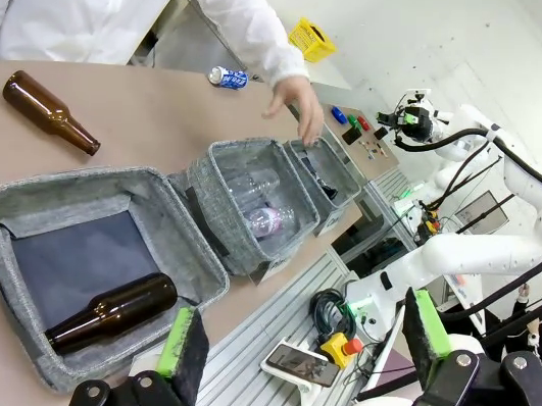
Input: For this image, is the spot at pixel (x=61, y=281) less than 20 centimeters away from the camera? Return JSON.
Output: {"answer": false}
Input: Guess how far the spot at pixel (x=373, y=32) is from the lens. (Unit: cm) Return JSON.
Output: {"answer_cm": 308.5}
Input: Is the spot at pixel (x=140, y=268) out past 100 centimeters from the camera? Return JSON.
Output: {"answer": false}
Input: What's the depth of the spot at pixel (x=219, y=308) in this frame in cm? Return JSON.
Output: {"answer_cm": 58.3}
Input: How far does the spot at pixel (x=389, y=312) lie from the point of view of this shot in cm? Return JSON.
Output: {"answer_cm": 104.9}
